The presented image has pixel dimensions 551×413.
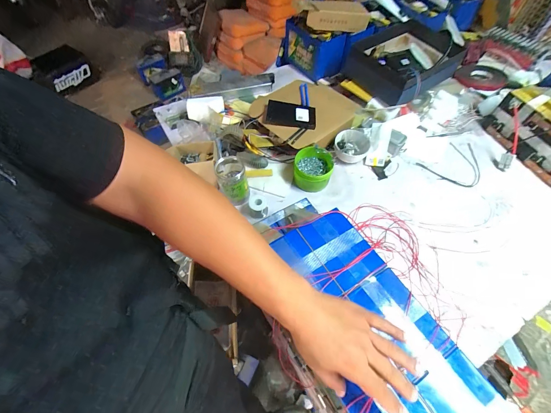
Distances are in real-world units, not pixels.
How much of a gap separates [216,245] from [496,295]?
71.6 centimetres

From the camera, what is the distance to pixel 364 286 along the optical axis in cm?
47.0

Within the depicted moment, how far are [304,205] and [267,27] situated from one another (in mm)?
2179

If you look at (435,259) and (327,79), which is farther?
(327,79)

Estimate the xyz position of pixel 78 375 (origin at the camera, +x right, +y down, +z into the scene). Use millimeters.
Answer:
(-145, 125, 204)

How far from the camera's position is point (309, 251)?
1.660 ft

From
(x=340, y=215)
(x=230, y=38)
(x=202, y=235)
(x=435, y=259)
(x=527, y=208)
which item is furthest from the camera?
(x=230, y=38)

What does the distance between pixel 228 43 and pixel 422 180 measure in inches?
82.01

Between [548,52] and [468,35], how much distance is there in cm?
29.7

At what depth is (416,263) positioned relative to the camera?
72.2 cm

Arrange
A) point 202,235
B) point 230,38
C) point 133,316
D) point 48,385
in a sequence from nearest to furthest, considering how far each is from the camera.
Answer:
1. point 48,385
2. point 133,316
3. point 202,235
4. point 230,38

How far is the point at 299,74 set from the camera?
117.4 centimetres

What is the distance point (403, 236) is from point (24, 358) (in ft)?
2.539

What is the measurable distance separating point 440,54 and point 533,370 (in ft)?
4.508

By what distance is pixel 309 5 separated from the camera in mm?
981

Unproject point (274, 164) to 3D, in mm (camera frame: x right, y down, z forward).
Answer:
(-4, -139, 900)

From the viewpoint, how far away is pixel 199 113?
0.953m

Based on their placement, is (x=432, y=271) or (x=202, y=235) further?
(x=432, y=271)

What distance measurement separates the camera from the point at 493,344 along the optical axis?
62.5 cm

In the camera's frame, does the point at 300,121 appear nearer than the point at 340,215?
No

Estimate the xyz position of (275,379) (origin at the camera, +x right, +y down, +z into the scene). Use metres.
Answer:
(-0.001, 0.733, 1.162)

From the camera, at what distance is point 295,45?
1.124m

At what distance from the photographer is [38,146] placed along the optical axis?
0.226 metres
